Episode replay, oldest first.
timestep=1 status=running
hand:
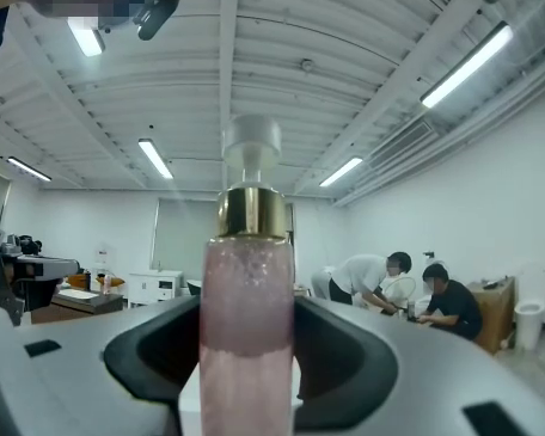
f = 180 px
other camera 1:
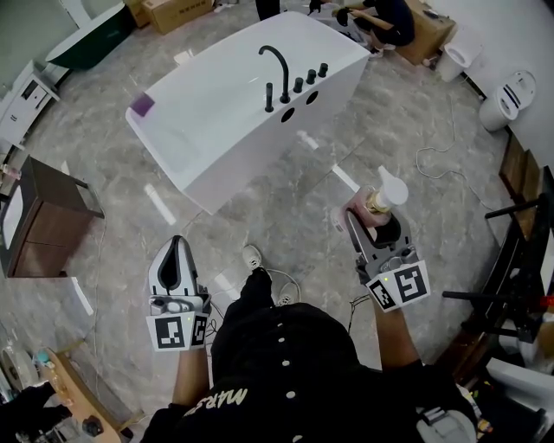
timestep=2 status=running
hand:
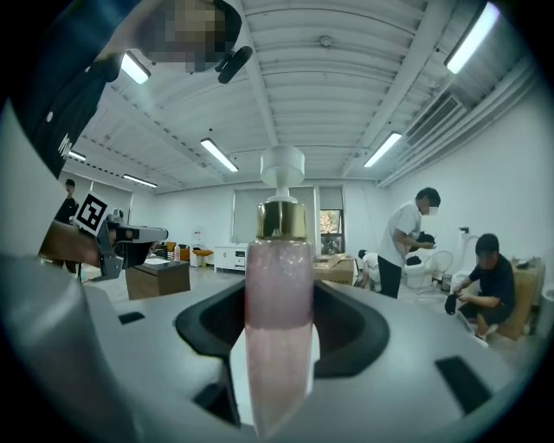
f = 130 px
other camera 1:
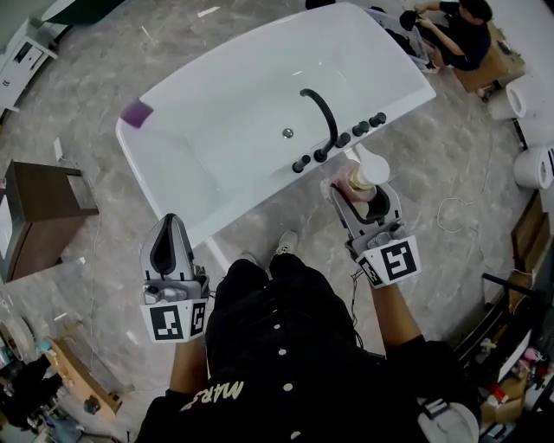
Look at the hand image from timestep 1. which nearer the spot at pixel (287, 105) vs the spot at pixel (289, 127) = The spot at pixel (287, 105).
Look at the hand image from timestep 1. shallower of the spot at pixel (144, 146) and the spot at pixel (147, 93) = The spot at pixel (147, 93).
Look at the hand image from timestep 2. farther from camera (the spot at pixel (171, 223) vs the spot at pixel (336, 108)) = The spot at pixel (171, 223).
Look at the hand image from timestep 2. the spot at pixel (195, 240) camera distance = 3.99 metres.
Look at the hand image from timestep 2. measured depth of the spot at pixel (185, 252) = 3.71 metres.
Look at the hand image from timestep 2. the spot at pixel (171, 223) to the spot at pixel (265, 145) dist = 4.70 metres.
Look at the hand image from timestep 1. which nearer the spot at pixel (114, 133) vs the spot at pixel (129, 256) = The spot at pixel (114, 133).
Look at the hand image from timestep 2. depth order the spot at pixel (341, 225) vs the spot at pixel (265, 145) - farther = The spot at pixel (341, 225).
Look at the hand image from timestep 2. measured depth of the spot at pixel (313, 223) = 3.85 metres.
